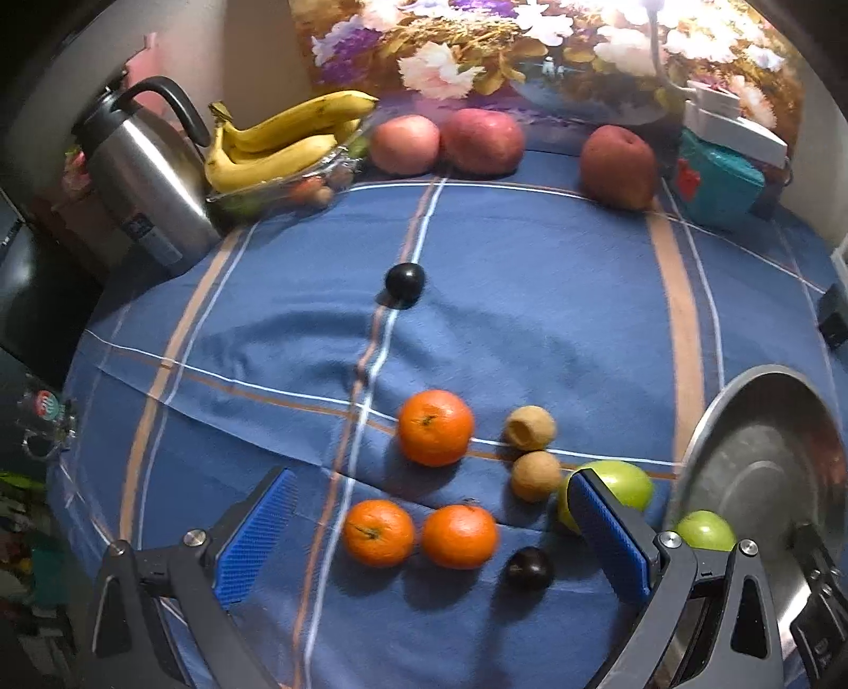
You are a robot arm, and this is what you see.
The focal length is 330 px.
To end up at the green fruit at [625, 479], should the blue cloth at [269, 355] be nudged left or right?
right
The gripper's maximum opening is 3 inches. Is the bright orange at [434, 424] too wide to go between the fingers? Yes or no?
no
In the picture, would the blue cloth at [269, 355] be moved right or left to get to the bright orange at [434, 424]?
right
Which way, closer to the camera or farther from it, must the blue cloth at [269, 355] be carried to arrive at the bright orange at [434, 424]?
closer
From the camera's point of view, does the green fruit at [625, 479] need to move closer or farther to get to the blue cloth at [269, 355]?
farther
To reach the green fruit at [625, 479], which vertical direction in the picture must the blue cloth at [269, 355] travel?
down
